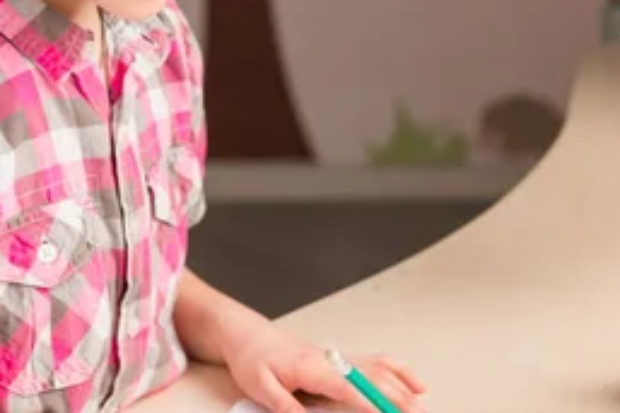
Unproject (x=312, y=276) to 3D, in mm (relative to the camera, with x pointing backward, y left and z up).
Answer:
(-3336, -4, -119)

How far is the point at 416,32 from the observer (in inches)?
138

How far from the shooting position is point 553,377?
4.36ft

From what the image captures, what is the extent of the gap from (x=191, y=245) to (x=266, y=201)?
20cm

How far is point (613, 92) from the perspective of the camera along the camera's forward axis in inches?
77.8

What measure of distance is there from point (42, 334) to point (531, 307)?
0.38 meters

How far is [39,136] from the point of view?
1.23m

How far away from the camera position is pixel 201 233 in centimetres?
353

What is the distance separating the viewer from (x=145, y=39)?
53.7 inches

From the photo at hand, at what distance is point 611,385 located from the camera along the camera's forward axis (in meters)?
1.31

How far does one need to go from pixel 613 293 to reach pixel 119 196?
1.32 feet

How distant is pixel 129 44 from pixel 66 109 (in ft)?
0.35

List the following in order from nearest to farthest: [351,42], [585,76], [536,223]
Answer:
[536,223] → [585,76] → [351,42]

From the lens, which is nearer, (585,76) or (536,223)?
(536,223)

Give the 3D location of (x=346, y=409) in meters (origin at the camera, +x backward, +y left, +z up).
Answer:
(-1.31, -0.02, -0.14)

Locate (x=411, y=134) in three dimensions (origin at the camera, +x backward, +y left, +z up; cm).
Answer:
(-358, -19, 13)

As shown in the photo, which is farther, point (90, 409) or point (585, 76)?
point (585, 76)

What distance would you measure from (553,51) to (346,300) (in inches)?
81.8

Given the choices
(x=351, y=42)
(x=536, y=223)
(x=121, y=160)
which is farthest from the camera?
(x=351, y=42)

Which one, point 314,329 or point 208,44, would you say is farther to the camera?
point 208,44

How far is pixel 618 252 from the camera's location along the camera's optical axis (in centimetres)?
155

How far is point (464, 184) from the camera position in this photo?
358cm

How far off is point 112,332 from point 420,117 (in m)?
2.28
